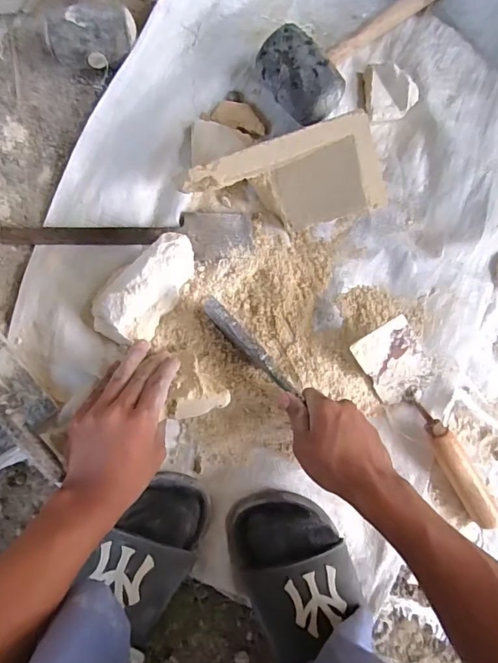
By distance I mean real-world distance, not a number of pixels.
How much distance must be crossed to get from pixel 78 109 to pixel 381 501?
53.2 centimetres

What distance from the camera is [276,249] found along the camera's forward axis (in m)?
0.549

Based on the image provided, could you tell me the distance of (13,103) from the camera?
527 millimetres

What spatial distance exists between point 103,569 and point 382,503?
268 millimetres

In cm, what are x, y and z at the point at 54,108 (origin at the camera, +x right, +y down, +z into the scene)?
(-22.6, -25.9, 53.4)

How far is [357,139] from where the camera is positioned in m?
0.470

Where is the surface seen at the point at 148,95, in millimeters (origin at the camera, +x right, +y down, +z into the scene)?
(-117, -275, 533)

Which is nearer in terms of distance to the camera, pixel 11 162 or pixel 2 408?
pixel 2 408

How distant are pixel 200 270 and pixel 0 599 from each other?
350 mm

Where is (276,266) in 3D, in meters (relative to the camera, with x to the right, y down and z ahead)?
(0.033, -0.076, 0.541)

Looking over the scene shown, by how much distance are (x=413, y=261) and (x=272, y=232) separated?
0.173 meters

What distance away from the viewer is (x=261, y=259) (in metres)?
0.540

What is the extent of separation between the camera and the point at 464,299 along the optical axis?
555 millimetres

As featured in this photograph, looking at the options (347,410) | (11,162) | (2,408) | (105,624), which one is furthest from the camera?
(11,162)

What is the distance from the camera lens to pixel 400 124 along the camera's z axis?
0.577 meters

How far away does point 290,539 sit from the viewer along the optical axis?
474 millimetres

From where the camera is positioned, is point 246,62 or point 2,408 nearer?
point 2,408

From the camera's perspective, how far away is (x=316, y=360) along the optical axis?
53.4 centimetres

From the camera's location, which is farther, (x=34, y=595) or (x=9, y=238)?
(x=9, y=238)

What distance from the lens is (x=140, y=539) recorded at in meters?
0.460

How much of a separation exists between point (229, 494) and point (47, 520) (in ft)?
0.634

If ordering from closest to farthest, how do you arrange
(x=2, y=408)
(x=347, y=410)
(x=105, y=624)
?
(x=105, y=624) → (x=2, y=408) → (x=347, y=410)

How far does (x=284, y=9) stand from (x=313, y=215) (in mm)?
277
